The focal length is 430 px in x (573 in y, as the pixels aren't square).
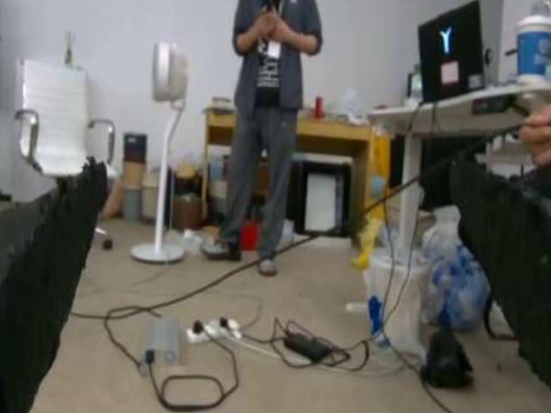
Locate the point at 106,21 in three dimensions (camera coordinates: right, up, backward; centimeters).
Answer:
(-158.7, 131.3, -383.9)

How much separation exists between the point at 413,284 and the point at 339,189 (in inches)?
71.02

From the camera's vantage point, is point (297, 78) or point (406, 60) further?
point (406, 60)

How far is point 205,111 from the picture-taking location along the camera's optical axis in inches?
127.54

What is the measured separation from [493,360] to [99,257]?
2.021 m

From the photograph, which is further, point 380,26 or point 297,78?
point 380,26

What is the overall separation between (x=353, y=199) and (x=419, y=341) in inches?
79.67

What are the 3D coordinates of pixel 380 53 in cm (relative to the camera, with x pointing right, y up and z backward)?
(109.1, 119.7, -441.2)

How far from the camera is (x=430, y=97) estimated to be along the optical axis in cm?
166.0

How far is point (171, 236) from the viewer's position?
9.031 feet

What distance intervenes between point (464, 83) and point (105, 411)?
139.0cm

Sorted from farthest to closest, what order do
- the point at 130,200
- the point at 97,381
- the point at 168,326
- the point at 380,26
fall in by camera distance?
the point at 380,26 > the point at 130,200 > the point at 168,326 > the point at 97,381

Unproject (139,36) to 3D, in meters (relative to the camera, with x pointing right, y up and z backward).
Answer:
(-1.289, 1.222, -3.910)

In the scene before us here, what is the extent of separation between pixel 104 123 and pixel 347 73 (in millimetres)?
2498

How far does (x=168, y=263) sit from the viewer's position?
2489 mm

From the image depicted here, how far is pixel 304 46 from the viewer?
7.767ft

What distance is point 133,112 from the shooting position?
394.5 cm

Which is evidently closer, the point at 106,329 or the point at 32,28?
the point at 106,329

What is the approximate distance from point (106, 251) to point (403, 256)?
1.785 meters

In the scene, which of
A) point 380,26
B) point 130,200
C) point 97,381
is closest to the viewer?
point 97,381

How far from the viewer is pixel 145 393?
1.219 metres

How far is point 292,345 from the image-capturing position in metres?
1.589

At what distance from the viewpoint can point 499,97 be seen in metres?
1.235
